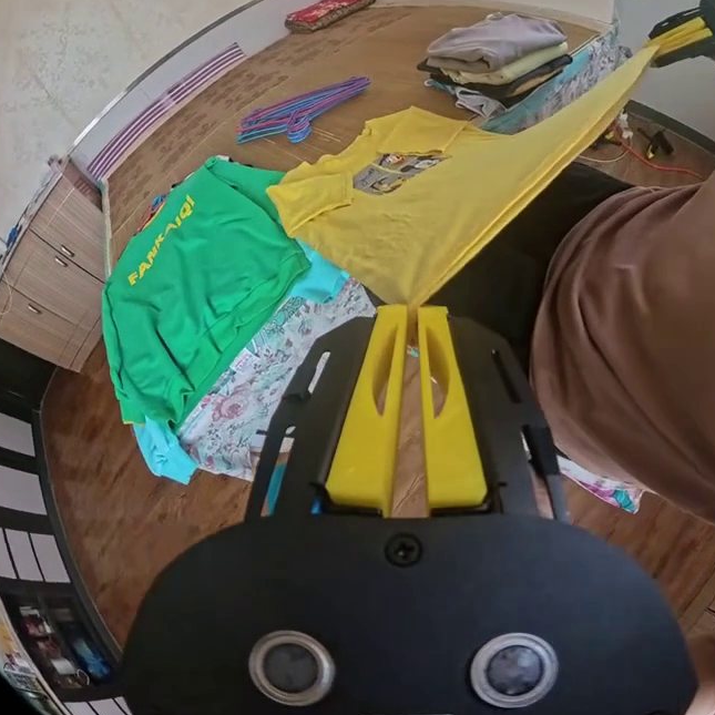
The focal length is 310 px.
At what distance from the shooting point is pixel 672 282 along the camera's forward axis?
0.158m

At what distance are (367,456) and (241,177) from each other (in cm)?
83.2

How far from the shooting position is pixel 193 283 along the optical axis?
62.9 centimetres

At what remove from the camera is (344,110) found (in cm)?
75.7

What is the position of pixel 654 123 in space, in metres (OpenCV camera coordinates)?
(1.566, -1.217, 0.837)

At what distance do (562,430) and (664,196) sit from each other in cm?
28.6

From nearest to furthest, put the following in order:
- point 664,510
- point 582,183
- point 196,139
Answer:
point 582,183, point 664,510, point 196,139

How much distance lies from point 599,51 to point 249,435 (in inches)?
74.50

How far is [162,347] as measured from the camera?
613 millimetres

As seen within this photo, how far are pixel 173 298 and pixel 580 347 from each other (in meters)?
0.730

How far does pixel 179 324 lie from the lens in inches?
23.55

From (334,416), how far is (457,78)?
2.859ft

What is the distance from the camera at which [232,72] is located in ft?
4.548

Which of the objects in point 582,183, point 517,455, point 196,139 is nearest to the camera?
point 517,455

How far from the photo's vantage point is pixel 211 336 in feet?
1.937

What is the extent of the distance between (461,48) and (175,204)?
2.817ft

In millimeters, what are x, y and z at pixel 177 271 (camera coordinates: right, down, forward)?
(-423, -180, 655)

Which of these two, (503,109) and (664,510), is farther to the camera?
(664,510)

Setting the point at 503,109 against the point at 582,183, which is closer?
the point at 582,183

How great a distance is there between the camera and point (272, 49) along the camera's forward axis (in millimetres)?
1342

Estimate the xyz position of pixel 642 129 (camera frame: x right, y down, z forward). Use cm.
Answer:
(138.0, -109.4, 82.4)

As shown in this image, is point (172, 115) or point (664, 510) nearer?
point (664, 510)

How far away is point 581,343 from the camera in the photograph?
9.55 inches
